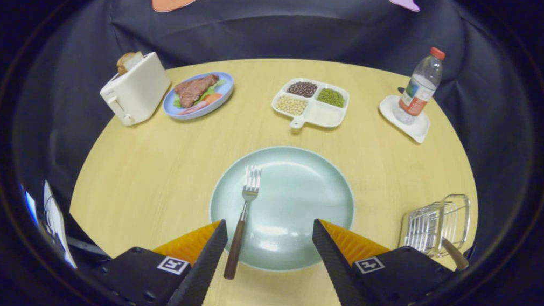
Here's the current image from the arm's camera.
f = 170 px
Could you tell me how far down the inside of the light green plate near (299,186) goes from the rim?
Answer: approximately 22 millimetres
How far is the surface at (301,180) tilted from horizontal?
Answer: approximately 5°
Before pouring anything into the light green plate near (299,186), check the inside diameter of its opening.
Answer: approximately 195 millimetres
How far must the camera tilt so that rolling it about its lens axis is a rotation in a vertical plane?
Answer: approximately 57°
